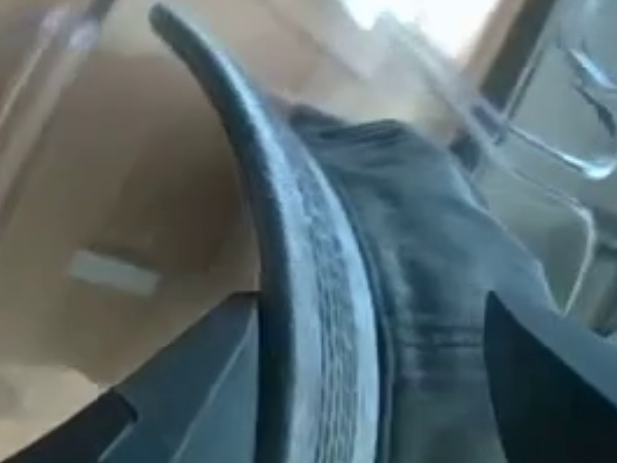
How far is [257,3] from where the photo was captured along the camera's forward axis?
268mm

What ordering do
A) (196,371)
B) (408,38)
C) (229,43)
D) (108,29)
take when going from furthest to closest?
(408,38)
(229,43)
(108,29)
(196,371)

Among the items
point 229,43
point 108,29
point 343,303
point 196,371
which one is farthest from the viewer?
point 229,43

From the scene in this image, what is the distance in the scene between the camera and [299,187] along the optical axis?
0.394 ft

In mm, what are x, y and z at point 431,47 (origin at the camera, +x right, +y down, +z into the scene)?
(60, -89, 365)

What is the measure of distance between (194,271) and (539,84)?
274 millimetres

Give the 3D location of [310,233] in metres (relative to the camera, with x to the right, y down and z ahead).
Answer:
(0.000, 0.000, 0.117)

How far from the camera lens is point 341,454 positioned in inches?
4.42

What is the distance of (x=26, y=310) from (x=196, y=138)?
0.081 meters

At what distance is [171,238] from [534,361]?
203 millimetres

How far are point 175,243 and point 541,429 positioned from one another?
206 millimetres

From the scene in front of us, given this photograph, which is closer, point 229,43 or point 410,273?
point 410,273

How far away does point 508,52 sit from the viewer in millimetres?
423

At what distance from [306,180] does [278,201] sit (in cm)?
1.2

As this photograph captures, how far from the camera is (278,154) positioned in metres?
0.120

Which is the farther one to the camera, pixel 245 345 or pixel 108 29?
pixel 108 29

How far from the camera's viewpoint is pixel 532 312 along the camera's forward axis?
0.320ft

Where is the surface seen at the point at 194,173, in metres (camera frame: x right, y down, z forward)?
(-0.041, -0.021, 0.275)

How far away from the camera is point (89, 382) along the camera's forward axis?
0.273 meters

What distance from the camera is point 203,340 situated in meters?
0.087

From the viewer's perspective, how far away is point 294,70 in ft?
0.973

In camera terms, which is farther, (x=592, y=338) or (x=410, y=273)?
(x=410, y=273)

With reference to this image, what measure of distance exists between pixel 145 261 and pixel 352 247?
0.527 feet
